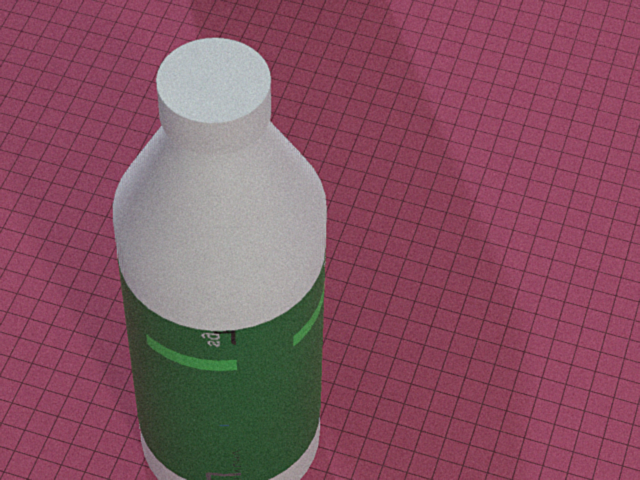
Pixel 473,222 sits 66.1 cm from the camera.
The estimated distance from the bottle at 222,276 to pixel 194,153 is 3.8 cm.
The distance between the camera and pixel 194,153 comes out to 46.7 cm.
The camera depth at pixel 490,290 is 64.2 cm.
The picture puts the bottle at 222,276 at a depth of 48.4 cm.
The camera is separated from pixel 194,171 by 47.0 cm.
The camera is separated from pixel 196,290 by 48.6 cm.
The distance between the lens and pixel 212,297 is 48.7 cm.
